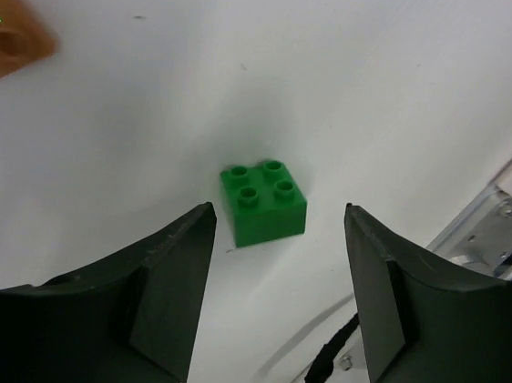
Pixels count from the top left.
**Question:** Camera view: the small orange brick at column 18, row 37 left or right of the gripper?
**Answer:** left

**Question:** State the lateral offset of the green brick at column 263, row 201 with respect to the gripper tips. Report lengths in cm.
**Answer:** left 0.6 cm

**Question:** How far in front of the end effector tip, along its axis, is the small orange brick at column 18, row 37, in cm?
**Answer:** about 1.4 cm

